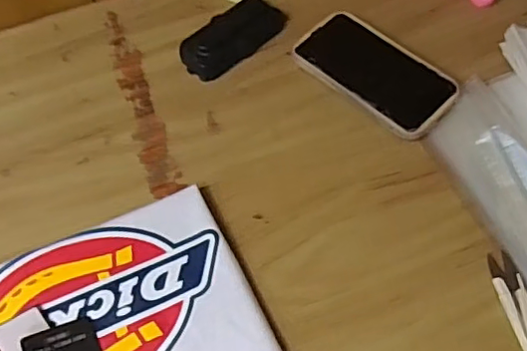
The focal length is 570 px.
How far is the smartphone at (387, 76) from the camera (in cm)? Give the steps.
Opposite edges: (313, 29), (441, 118)
Real size across the view ≈ 15.1 cm
Size in the image = sqrt((441 - 313)^2 + (118 - 29)^2) = 156 px
Depth = focal length * real size / size in the image = 570 * 15.1 / 156 = 55.2 cm
